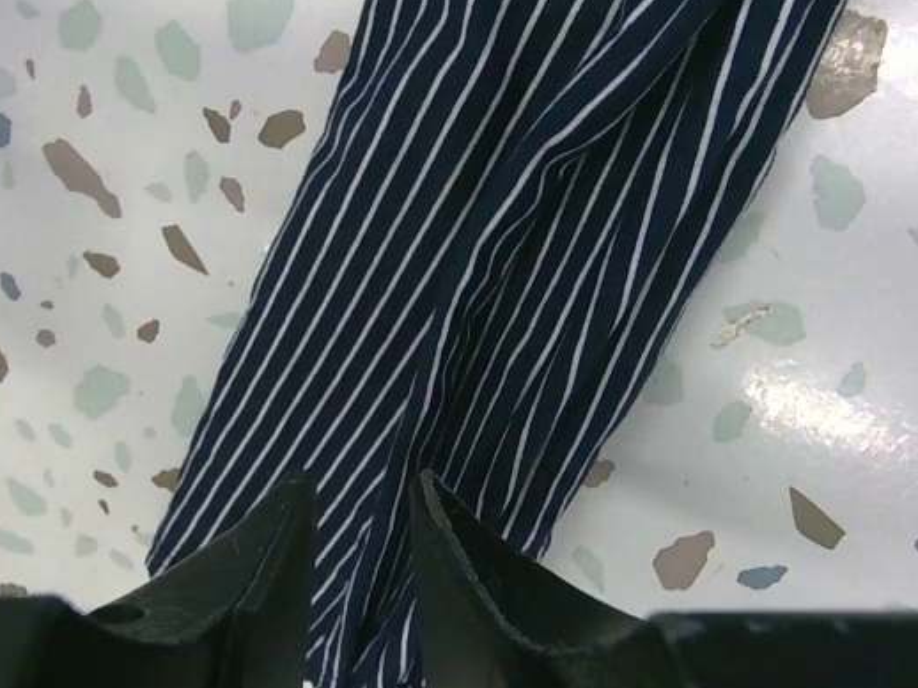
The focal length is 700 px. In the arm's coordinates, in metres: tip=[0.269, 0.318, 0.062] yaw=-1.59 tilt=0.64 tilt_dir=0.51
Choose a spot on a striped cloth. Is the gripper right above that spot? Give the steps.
Striped cloth: pixel (552, 135)
Spot straight below the gripper: (395, 442)
Error right in the image ≈ 0.033 m
Error up in the image ≈ 0.070 m
Image right, in the arm's axes = (cos(yaw), sin(yaw)) = (cos(-1.59), sin(-1.59)) = (-0.019, -1.000)
Image up, in the arm's axes = (-sin(yaw), cos(yaw)) = (1.000, -0.019)
Move = error right × image right + error up × image up = 0.033 × (-0.019, -1.000) + 0.070 × (1.000, -0.019) = (0.069, -0.034) m
Target = tip + move = (0.269, 0.318) + (0.069, -0.034) = (0.338, 0.284) m
Length of the move = √(0.069² + (-0.034)²) = 0.077 m
Lined up (within 0.02 m)? 0.077 ≥ 0.02, so no
